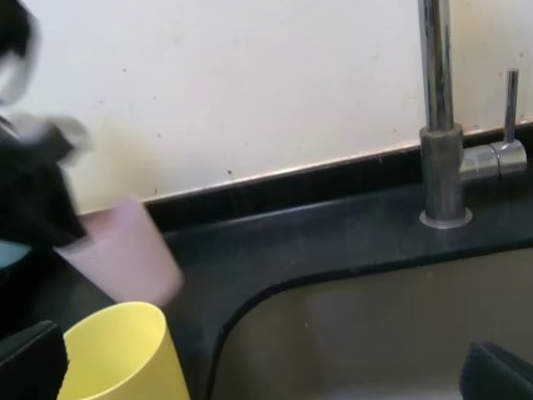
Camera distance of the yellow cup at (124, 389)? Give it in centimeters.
~20.4 centimeters
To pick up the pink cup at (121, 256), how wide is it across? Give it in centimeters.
~6.8 centimeters
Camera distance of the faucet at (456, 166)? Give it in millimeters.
~366 millimeters
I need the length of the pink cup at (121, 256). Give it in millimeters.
~105 millimeters
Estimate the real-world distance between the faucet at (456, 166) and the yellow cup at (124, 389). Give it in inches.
~12.5 inches
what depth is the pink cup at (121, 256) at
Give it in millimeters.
~327 millimeters
